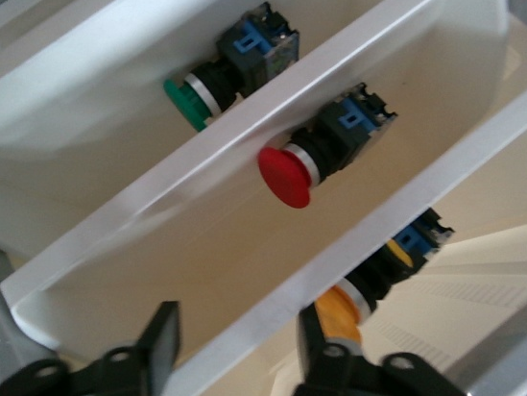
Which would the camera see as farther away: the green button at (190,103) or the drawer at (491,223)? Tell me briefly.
That's the drawer.

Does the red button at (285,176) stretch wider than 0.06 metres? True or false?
False

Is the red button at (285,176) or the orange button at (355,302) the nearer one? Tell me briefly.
The orange button is in front.

